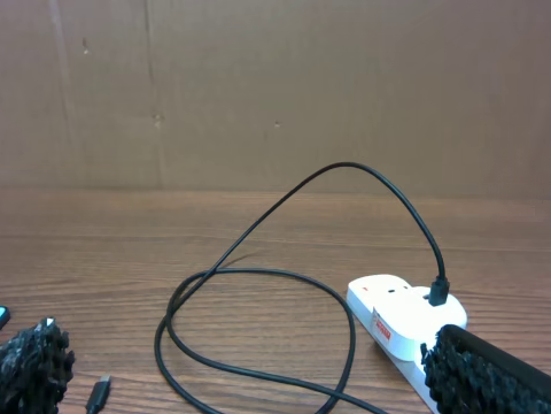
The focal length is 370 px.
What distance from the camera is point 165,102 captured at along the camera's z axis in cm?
57.3

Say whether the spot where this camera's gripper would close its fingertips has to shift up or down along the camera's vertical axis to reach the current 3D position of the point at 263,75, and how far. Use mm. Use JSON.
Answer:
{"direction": "up", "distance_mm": 232}

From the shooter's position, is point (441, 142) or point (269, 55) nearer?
point (269, 55)

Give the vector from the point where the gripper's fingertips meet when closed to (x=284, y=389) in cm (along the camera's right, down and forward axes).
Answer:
(1.2, 10.8, 19.7)

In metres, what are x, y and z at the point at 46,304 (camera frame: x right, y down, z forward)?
(-0.233, 0.099, 0.364)

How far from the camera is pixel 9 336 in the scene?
12.77 inches

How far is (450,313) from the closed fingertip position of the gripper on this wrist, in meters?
0.247

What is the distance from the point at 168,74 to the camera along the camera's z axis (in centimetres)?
55.4

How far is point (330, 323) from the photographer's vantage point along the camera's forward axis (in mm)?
359

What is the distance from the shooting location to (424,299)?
304 mm

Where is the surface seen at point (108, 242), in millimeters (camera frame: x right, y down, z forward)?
(-218, 46, 473)

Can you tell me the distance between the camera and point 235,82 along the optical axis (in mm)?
562

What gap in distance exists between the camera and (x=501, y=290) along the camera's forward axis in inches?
16.31

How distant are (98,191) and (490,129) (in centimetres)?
64.4

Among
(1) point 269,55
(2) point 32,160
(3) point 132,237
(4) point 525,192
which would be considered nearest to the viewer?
(3) point 132,237

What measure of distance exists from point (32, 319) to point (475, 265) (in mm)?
489

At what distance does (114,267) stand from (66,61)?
0.339 meters

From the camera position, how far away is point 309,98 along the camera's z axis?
1.882 ft

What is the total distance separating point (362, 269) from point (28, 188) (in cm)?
56.9

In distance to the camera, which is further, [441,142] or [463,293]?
[441,142]

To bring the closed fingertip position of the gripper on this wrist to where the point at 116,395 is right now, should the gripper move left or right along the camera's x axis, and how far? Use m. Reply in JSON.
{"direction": "left", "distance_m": 0.117}

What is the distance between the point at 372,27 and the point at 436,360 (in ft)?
1.755

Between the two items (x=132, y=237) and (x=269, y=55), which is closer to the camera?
(x=132, y=237)

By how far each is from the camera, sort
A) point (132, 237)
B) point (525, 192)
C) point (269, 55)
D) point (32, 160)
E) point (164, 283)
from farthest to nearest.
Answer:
point (525, 192), point (32, 160), point (269, 55), point (132, 237), point (164, 283)

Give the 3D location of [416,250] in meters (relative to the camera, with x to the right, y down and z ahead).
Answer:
(0.178, 0.055, 0.483)

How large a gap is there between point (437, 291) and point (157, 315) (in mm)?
252

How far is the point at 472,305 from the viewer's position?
15.37 inches
